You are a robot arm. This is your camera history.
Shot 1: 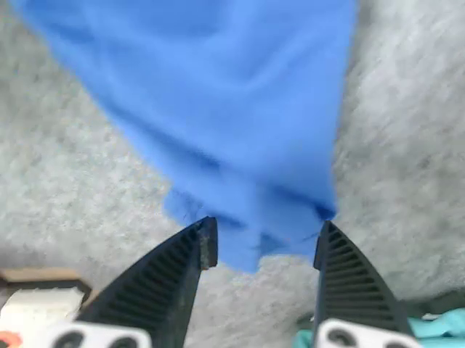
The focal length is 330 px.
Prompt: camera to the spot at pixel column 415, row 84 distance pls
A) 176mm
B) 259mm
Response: A)

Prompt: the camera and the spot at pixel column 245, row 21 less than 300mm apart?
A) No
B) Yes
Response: B)

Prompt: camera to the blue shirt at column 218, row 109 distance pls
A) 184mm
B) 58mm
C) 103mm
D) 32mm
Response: A)

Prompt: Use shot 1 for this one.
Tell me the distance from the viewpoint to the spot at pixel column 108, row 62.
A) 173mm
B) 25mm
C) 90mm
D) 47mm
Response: A)

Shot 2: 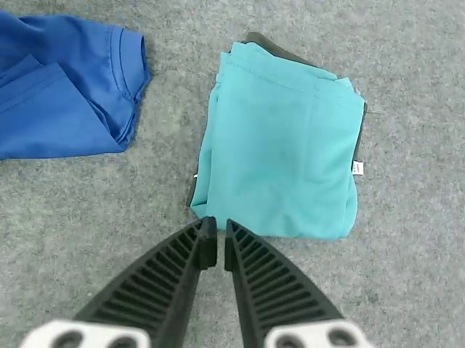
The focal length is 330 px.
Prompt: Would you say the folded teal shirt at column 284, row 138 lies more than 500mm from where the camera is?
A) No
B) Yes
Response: A)

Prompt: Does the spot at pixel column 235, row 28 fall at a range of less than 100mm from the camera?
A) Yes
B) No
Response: B)

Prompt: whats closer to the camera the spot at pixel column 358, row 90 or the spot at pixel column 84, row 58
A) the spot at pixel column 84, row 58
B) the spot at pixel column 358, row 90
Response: A)

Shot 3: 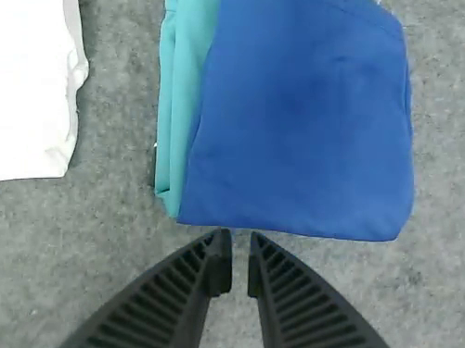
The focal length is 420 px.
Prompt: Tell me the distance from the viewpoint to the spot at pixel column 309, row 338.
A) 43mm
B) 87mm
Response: B)

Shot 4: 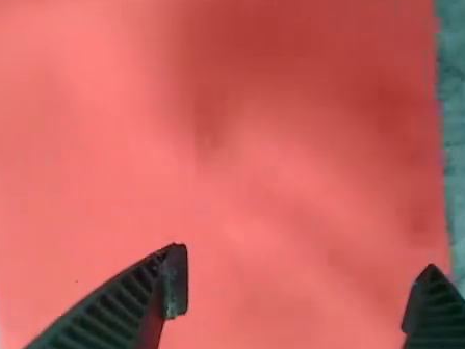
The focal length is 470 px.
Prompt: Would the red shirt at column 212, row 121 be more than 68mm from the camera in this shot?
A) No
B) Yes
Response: B)

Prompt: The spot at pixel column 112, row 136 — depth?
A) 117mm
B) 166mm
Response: B)

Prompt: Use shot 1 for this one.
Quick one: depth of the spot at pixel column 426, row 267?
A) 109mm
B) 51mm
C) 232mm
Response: C)

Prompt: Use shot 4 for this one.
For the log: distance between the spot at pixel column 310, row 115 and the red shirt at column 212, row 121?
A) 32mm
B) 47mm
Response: A)

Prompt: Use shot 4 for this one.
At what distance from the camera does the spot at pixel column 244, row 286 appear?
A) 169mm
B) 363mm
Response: A)

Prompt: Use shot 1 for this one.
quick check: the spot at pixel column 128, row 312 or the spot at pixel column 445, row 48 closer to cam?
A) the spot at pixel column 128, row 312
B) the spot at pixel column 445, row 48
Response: A)

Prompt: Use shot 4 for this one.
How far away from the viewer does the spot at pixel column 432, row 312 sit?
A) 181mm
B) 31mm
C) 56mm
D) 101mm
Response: D)

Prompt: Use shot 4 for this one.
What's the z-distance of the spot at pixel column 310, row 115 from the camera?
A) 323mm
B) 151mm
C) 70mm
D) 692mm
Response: B)

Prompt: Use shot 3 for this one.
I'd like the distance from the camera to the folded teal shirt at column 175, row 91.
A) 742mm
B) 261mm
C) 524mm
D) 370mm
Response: B)

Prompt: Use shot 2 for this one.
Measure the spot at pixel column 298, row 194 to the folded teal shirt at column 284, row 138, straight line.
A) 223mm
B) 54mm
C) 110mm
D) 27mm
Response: B)

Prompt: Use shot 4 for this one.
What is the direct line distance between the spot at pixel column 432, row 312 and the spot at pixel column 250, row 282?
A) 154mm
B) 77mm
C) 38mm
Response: B)

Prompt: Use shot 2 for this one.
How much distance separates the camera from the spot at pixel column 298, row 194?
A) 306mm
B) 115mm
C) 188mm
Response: A)

